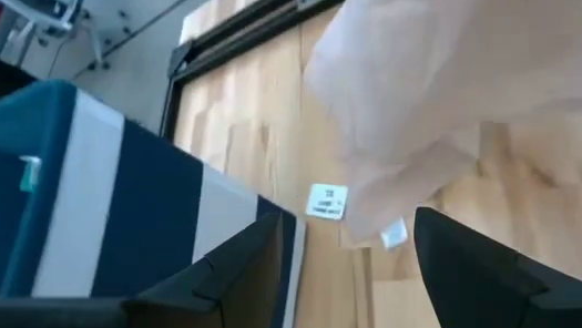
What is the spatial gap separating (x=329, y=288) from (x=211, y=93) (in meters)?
0.383

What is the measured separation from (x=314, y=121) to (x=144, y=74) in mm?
3015

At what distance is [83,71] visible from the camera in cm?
405.2

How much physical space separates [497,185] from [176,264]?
24.8cm

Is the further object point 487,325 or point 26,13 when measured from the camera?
point 26,13

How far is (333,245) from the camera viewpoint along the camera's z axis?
1.171ft

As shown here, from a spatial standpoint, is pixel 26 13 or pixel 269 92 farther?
pixel 26 13

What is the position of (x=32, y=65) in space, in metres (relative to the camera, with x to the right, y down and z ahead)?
(-2.782, -1.061, 4.082)

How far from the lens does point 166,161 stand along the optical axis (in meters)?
0.232

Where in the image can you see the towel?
[482, 86]

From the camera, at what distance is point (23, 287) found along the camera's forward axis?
15.7cm

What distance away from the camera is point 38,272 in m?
0.162

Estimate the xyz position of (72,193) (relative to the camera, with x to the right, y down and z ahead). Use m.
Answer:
(-0.103, 0.014, 0.177)

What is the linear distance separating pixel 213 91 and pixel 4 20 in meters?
3.998

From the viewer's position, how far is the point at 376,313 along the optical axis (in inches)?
12.07

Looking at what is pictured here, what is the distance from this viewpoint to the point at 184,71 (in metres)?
0.645

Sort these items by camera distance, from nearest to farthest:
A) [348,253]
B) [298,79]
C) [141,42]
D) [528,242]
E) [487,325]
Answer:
[487,325] → [528,242] → [348,253] → [298,79] → [141,42]

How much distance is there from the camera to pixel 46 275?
0.540ft
